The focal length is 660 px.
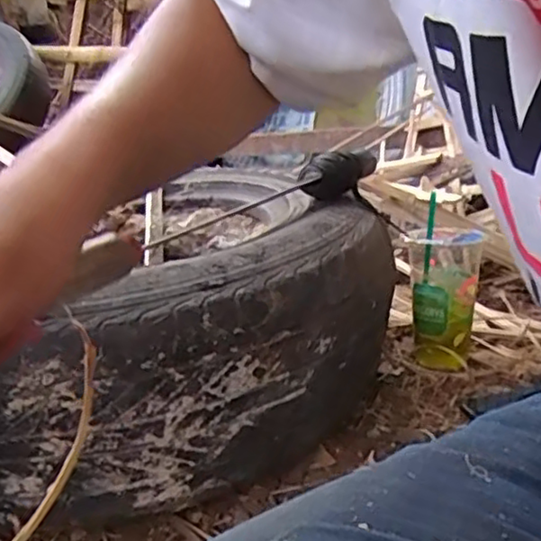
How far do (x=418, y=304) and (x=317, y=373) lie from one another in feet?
0.92

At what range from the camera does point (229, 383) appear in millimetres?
477

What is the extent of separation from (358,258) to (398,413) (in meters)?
0.21

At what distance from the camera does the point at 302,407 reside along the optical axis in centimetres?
52.7

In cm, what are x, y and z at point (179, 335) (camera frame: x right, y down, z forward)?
(-6.4, 4.6, 45.9)

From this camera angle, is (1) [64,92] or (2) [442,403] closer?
(2) [442,403]

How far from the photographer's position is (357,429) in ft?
2.16

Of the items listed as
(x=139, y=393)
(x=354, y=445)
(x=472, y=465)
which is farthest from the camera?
(x=354, y=445)

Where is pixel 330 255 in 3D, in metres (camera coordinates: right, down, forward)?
(0.050, -0.013, 0.549)

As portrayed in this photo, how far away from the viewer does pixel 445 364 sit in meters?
0.77

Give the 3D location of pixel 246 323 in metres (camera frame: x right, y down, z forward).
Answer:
(-0.018, 0.039, 0.479)

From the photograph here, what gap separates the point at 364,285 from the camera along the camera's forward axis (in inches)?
22.41

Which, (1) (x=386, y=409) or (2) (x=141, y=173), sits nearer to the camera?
(2) (x=141, y=173)

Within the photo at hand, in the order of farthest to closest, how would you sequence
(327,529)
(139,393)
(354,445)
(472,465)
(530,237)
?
(354,445)
(139,393)
(472,465)
(327,529)
(530,237)

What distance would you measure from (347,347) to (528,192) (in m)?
0.33

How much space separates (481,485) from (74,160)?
0.24 metres

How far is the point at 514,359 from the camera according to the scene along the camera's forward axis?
755 millimetres

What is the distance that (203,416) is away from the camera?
1.561 ft

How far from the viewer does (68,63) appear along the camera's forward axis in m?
2.56

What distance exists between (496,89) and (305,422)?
1.172 feet

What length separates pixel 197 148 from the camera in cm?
37.1

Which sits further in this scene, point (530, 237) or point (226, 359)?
point (226, 359)

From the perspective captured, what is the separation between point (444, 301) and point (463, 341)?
6.0 cm
